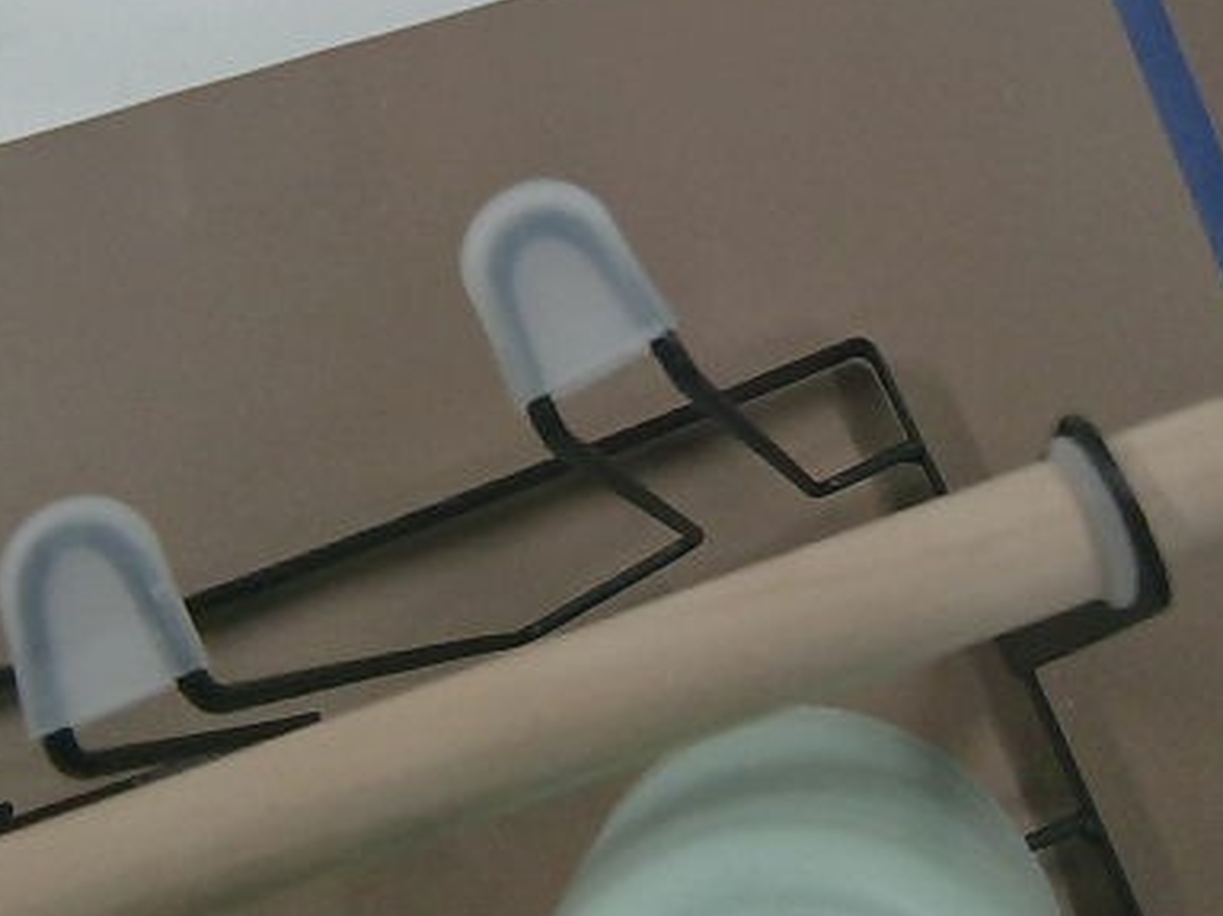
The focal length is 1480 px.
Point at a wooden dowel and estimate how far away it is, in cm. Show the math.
Location: (866, 604)
Endpoints: (357, 709), (404, 841)
Size in the image = sqrt((404 - 357)^2 + (841 - 709)^2) = 140 px
Real size: about 1.3 cm
Depth = focal length * real size / size in the image = 1480 * 1.3 / 140 = 13.7 cm
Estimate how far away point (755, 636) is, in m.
0.136
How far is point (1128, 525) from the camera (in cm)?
13.3
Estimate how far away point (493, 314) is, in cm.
16.8
